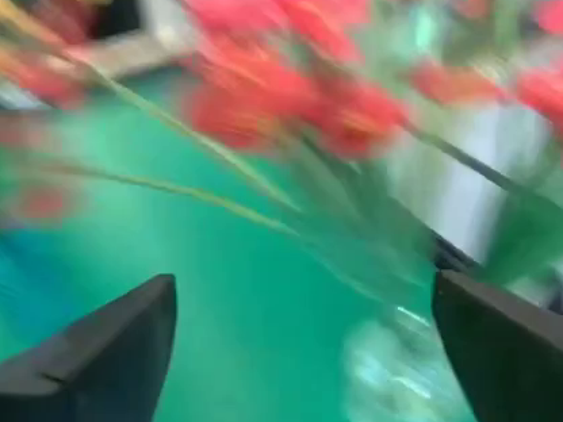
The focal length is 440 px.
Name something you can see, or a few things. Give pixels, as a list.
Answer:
- clear vase [399, 387]

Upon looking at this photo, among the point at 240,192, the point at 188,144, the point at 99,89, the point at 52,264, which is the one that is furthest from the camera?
the point at 99,89

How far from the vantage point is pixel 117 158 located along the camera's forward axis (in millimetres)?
599

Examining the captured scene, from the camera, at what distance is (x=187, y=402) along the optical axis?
34.7 cm

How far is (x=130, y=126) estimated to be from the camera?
661 mm

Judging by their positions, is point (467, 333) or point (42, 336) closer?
point (467, 333)

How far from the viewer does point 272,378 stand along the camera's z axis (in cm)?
36.4

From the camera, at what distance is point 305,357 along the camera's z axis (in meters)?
0.378

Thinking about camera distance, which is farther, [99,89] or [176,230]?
[99,89]

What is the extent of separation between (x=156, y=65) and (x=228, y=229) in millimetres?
458

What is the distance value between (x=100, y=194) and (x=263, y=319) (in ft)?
0.927

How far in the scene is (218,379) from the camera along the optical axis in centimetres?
36.2

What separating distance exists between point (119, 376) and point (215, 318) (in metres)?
0.346

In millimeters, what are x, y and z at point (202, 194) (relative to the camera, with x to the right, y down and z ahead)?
(-100, -21, 542)

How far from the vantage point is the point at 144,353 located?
0.268 ft

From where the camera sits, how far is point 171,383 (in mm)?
359

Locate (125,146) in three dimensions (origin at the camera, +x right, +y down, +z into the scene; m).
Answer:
(-0.226, -0.093, 0.621)
